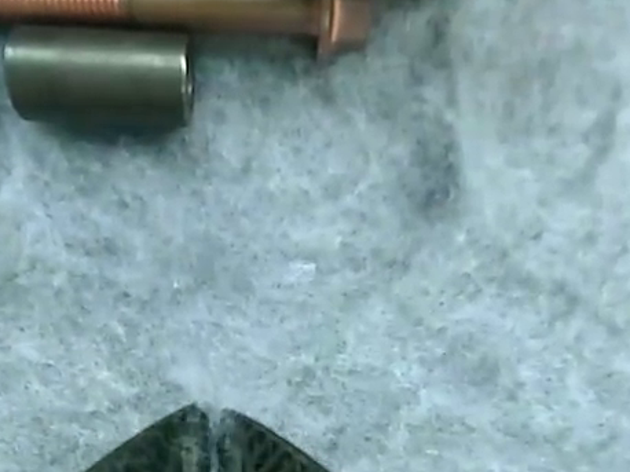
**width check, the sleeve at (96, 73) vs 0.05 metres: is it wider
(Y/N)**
N.

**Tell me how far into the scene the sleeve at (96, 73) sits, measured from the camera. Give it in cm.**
11.8

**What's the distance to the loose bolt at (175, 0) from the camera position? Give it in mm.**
119

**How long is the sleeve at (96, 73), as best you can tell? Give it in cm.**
3.6

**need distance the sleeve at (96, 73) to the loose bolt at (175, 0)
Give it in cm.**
2.0

